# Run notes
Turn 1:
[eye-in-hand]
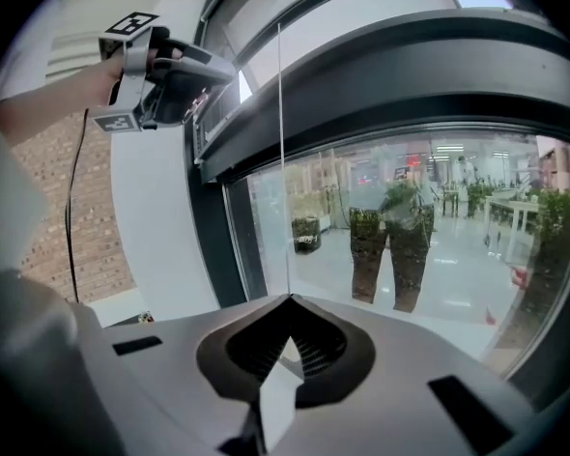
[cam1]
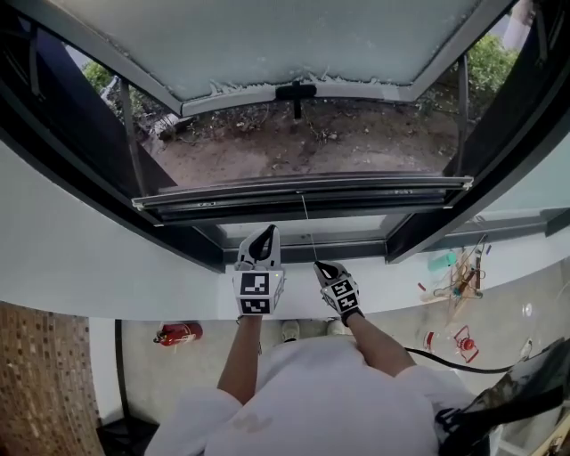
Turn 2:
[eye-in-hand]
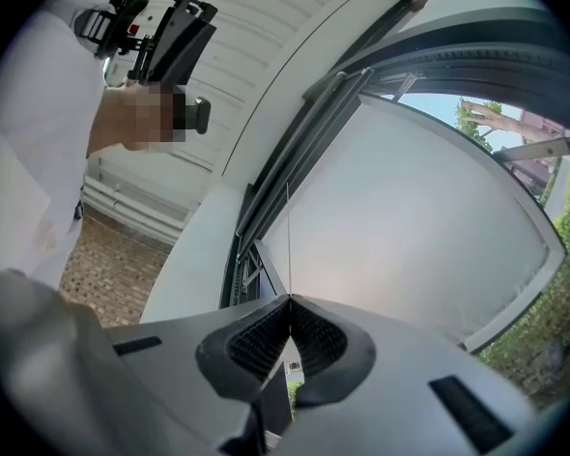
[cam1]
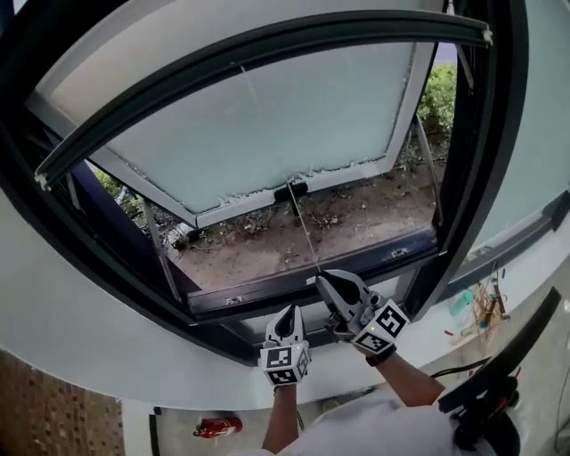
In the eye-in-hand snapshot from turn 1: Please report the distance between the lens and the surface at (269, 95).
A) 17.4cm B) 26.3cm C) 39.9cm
A
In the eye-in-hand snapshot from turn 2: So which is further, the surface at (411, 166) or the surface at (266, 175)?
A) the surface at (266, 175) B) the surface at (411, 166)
A
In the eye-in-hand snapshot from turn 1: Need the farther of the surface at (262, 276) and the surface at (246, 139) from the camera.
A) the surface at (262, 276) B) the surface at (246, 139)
A
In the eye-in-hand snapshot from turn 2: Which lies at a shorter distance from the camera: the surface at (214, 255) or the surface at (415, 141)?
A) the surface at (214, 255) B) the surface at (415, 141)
B
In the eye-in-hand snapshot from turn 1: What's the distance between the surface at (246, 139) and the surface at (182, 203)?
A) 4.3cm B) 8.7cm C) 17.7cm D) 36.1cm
D
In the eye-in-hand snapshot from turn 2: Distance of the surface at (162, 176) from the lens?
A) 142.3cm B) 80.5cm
A
